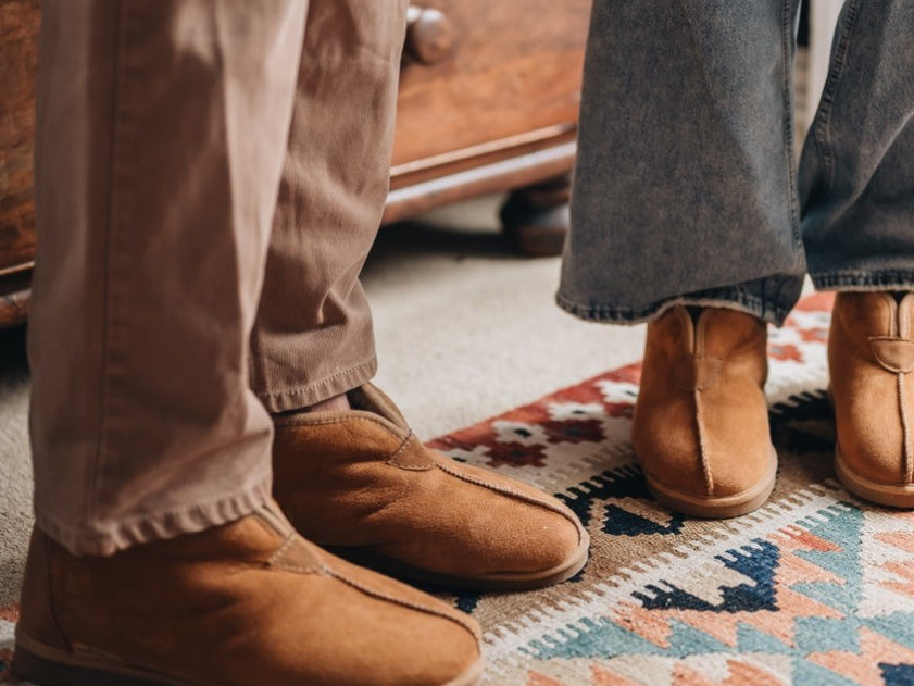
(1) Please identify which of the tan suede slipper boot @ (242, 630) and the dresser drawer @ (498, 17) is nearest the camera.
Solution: The tan suede slipper boot
